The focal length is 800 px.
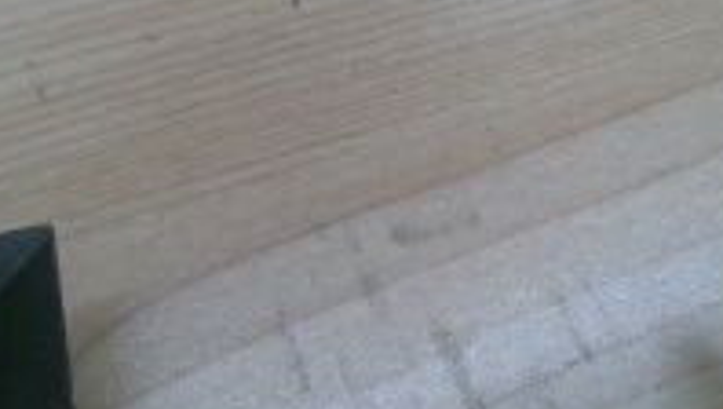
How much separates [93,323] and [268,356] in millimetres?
24

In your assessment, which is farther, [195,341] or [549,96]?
[549,96]

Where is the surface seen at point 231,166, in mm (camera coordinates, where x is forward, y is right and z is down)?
(115, -19, -6)

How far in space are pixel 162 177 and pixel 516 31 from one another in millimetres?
61

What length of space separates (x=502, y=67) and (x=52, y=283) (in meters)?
0.075

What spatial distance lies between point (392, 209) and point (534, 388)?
0.102 feet

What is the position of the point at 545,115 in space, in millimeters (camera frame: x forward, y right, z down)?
(121, 28, -14)

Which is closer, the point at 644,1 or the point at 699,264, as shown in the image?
the point at 699,264

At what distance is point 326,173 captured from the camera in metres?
0.115

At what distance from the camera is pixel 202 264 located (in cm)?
10.8

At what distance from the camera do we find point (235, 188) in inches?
4.47

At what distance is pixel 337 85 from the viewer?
123 millimetres

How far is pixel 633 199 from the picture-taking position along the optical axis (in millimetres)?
115

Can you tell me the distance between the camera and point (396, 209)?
113mm

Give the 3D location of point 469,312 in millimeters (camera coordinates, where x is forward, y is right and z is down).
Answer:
(106, 14, 14)

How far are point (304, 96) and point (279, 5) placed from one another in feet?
0.061

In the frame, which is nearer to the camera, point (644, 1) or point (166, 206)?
point (166, 206)

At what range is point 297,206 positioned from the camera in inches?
4.44

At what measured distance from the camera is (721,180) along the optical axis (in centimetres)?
11.7

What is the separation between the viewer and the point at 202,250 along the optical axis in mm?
109
